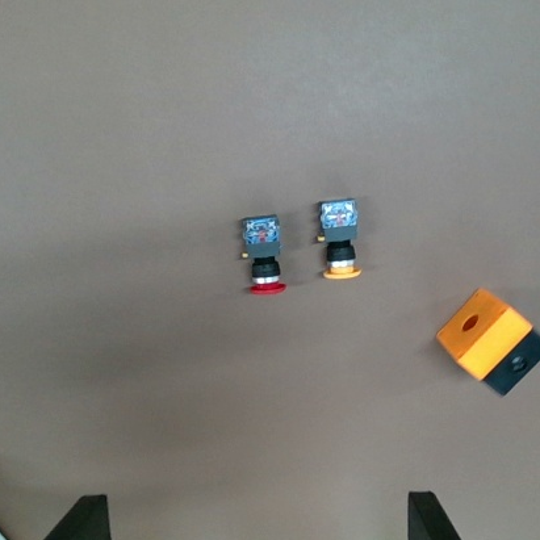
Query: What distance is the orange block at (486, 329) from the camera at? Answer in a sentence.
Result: From the viewpoint of this photo, the orange block at (486, 329) is 491 mm away.
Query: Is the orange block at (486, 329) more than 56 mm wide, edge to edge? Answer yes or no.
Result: yes
